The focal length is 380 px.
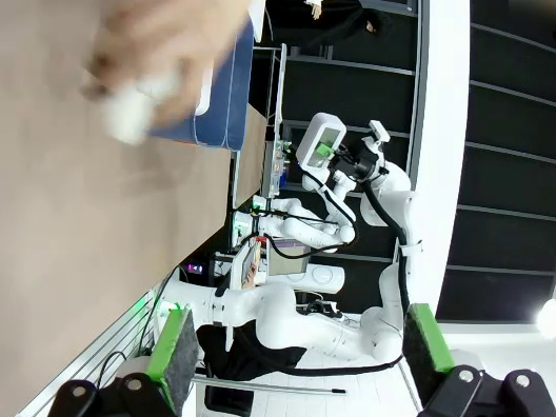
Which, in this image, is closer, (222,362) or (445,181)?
(222,362)

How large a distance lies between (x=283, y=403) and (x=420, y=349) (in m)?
3.304

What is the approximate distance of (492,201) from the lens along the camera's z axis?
3.994 metres

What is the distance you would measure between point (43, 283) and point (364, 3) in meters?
4.610

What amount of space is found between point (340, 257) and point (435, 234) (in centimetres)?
114.6

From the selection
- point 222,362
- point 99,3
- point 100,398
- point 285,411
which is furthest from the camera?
point 285,411

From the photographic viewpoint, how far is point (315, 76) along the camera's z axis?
4155mm

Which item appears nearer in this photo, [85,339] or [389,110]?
[85,339]

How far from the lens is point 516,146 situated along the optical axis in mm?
3866

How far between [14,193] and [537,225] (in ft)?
16.487

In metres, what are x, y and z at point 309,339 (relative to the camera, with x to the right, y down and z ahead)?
(0.081, 0.344, 0.960)

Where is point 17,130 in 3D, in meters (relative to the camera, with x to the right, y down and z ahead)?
(-0.207, -0.062, 0.250)

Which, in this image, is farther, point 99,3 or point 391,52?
point 391,52

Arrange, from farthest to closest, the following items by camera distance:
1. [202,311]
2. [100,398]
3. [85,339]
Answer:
[202,311] → [85,339] → [100,398]

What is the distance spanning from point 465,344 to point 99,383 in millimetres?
4231

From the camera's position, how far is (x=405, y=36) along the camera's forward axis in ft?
12.992

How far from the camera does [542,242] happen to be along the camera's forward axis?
3.962 m

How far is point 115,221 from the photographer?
449 mm

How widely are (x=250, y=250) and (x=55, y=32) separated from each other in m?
2.200

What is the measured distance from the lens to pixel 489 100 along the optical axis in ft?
12.590

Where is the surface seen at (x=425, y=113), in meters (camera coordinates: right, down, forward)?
(1.623, -1.050, 3.901)

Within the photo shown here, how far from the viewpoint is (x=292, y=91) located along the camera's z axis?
4.212 meters

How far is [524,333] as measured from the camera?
3.891 meters
